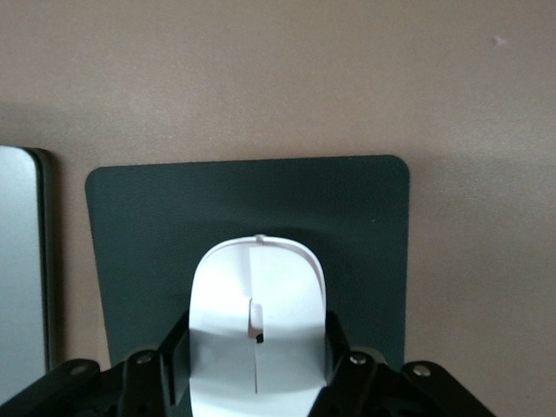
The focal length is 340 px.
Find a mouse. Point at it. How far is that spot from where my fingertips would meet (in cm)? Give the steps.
Where the fingertips would meet: at (259, 339), depth ≈ 16.4 cm
Mouse: at (257, 304), depth ≈ 12.8 cm
Ahead = object depth - fingertip depth = 12.8 - 16.4 = -3.6 cm
Right of the fingertips ≈ 0.2 cm
Down from the fingertips ≈ -2.7 cm
Distance = sqrt(ahead^2 + right^2 + down^2) = sqrt((-3.6)^2 + 0.2^2 + (-2.7)^2) = 4.5 cm
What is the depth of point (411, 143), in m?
0.163
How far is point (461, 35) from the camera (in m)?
0.155
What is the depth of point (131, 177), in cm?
16.4
